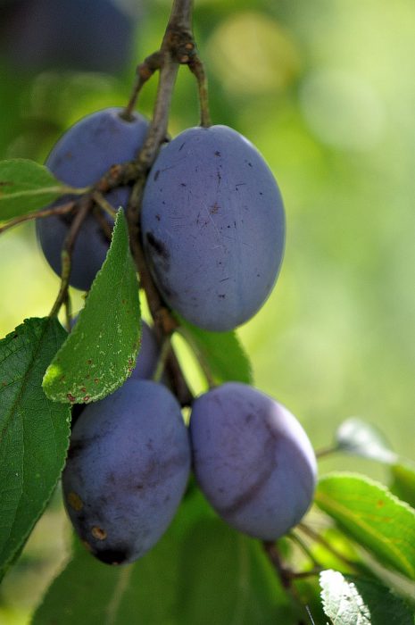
Input: Estimate the distance between the camera and the thin twig at pixel x=69, y=252. Give it in cm.
Output: It's 26.6 centimetres away.
Input: Give me the width of the large purple plum at pixel x=213, y=226, please. Give it in cm.
Output: About 3.1 centimetres, judging by the image.
Input: What's the spatial distance between the large purple plum at pixel x=213, y=226 and the small plum at pixel x=127, y=470? Give it in cm.
Output: roughly 5.7 centimetres
